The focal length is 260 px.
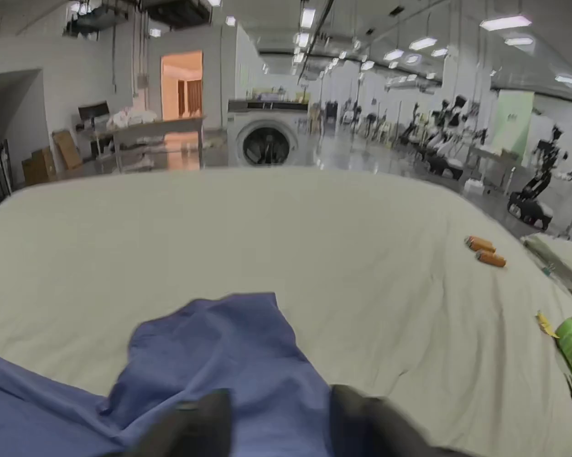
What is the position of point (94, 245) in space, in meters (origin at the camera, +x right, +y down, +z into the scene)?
(-0.365, 0.017, 0.410)

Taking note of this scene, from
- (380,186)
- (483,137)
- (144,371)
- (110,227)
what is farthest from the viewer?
(483,137)

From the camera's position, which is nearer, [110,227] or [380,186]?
[110,227]

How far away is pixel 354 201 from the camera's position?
638 millimetres

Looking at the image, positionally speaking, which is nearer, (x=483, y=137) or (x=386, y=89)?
(x=483, y=137)

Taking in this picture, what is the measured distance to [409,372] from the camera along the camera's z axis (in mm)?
213

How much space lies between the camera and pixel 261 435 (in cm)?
15.4

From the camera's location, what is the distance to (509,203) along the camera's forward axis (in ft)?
9.740

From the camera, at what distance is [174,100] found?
619.2cm

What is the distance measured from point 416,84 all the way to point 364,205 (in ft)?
26.745

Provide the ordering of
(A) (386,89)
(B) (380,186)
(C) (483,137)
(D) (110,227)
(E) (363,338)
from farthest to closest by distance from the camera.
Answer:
(A) (386,89) → (C) (483,137) → (B) (380,186) → (D) (110,227) → (E) (363,338)

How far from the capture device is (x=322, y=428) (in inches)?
6.28

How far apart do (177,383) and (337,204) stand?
20.28 inches

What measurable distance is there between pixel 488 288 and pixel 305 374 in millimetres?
357

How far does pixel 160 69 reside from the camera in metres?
5.577

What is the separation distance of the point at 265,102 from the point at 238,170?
1140 mm

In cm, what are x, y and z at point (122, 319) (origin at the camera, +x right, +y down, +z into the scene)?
(-19.9, 10.1, 25.9)

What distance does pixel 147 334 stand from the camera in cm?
23.5

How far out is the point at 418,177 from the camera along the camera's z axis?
149.64 inches

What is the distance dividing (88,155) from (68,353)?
647.7cm

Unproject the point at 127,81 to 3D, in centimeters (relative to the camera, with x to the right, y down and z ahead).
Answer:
(-375.8, -377.9, 498.9)

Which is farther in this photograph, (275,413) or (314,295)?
(314,295)

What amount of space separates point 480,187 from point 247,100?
3.705 meters
